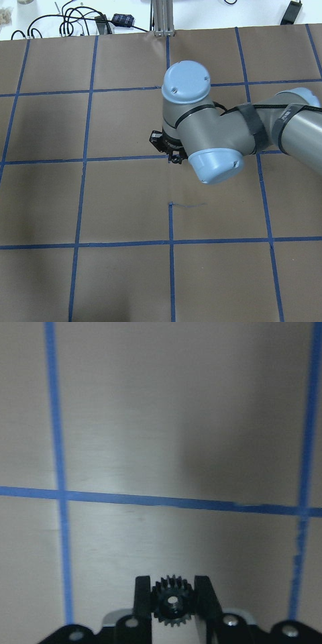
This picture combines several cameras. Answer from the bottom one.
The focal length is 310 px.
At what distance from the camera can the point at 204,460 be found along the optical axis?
0.978 ft

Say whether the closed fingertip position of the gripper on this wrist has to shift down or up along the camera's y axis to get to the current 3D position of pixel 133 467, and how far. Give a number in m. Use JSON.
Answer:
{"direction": "up", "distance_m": 0.073}

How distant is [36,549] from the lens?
12.89 inches

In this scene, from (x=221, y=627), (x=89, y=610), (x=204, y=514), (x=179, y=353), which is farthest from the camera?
(x=89, y=610)

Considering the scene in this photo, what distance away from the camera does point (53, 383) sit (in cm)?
28.9

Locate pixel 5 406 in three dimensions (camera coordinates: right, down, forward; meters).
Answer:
(-0.151, -0.074, 0.296)

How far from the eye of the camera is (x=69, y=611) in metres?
0.342

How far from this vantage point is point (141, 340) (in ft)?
0.911

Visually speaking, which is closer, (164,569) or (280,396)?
(280,396)

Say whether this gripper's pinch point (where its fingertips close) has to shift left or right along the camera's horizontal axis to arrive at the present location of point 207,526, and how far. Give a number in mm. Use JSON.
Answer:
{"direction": "right", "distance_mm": 41}

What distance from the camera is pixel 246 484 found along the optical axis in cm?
30.1

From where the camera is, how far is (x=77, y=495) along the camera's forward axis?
0.312 m

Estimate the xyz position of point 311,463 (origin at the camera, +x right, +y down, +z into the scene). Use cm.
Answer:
(13.9, -1.8, 29.4)

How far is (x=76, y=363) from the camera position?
11.20 inches

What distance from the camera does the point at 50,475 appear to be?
12.16 inches

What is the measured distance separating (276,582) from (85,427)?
0.246 meters

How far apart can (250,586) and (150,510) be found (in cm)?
13.0

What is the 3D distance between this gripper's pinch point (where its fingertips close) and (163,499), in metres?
0.154

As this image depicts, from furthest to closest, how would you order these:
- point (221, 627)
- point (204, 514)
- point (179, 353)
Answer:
1. point (204, 514)
2. point (179, 353)
3. point (221, 627)

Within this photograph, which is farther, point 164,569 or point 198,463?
point 164,569

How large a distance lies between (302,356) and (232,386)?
0.063 m

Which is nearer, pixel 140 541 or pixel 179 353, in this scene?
pixel 179 353

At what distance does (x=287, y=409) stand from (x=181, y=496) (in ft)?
0.406

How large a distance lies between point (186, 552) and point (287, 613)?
124 mm

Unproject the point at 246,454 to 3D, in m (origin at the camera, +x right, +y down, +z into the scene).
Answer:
(0.080, -0.027, 0.295)

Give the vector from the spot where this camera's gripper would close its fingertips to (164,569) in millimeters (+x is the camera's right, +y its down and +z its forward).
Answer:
(-2, 33, 165)
